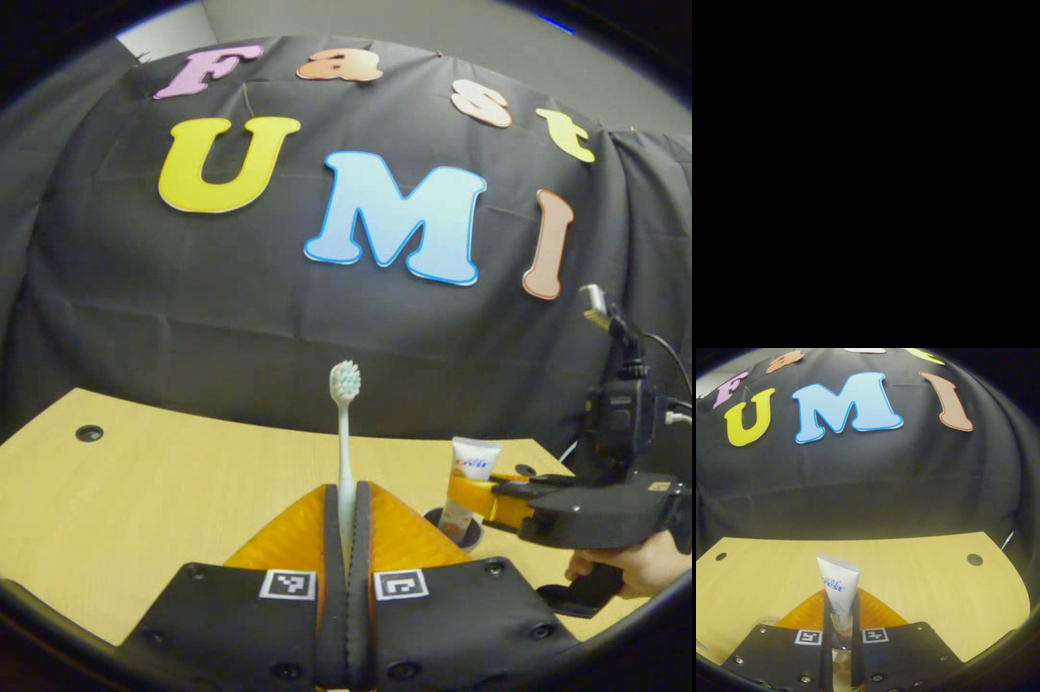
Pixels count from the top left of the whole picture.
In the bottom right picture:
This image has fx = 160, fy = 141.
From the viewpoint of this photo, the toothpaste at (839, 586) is 4.1 inches away.
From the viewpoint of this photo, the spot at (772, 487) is 19.1 inches away.
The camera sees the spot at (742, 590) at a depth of 9.9 inches.
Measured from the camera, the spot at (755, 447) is 16.6 inches away.
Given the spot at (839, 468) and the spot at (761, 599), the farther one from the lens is the spot at (839, 468).
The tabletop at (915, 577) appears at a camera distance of 12.6 inches.
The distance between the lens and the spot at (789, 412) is 14.8 inches.
